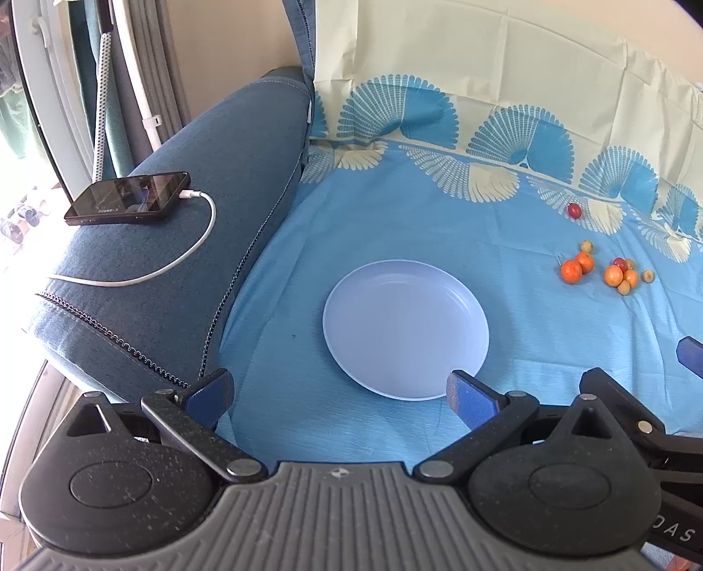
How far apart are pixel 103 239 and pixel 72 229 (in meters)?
0.08

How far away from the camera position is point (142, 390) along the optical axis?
227 mm

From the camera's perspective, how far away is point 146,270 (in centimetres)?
25.5

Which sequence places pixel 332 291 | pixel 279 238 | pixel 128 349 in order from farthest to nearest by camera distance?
pixel 279 238
pixel 332 291
pixel 128 349

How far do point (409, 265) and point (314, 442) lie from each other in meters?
0.25

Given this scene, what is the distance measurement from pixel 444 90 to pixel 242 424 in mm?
669

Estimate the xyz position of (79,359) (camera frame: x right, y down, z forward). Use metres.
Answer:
(-0.206, 0.051, 0.191)

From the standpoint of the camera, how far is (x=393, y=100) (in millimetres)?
570

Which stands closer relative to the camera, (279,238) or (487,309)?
(487,309)

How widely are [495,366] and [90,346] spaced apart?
41.3 cm

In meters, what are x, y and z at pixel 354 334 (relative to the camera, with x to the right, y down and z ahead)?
(0.013, 0.046, 0.372)

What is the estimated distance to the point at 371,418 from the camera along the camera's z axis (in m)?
0.32

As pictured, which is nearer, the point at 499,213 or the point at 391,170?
the point at 499,213

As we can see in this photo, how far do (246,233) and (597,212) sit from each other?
69.7 centimetres

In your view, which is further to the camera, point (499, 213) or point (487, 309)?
point (499, 213)

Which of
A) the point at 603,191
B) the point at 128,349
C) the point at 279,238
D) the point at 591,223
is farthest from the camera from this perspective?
the point at 603,191

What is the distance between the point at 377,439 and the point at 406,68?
25.30 inches

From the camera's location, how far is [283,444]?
300 mm

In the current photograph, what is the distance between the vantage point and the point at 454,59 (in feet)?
1.64

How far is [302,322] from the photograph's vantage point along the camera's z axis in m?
0.39

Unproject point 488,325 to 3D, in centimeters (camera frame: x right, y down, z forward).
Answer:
(18.8, 4.0, 39.0)

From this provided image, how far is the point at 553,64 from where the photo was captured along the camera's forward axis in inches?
17.57

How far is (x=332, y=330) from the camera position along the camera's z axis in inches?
14.33
